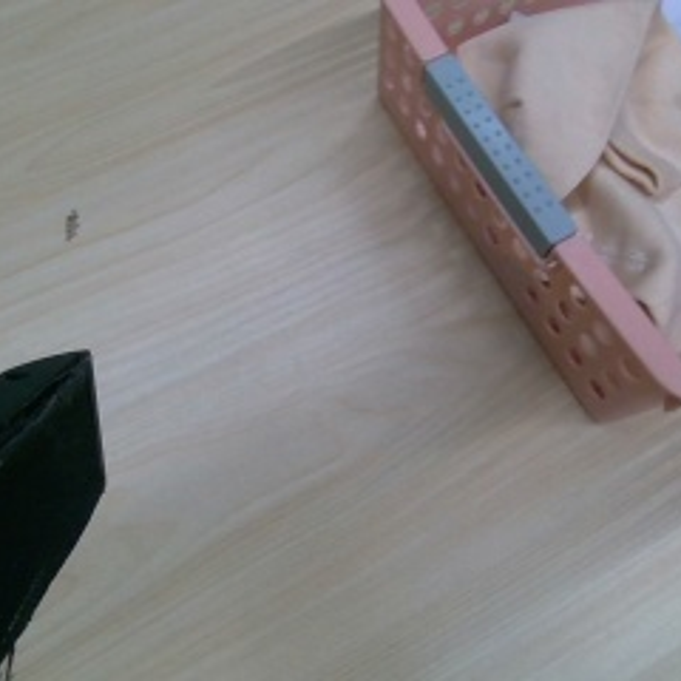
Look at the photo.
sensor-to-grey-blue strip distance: 7.8 inches
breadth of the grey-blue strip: 0.6 inches
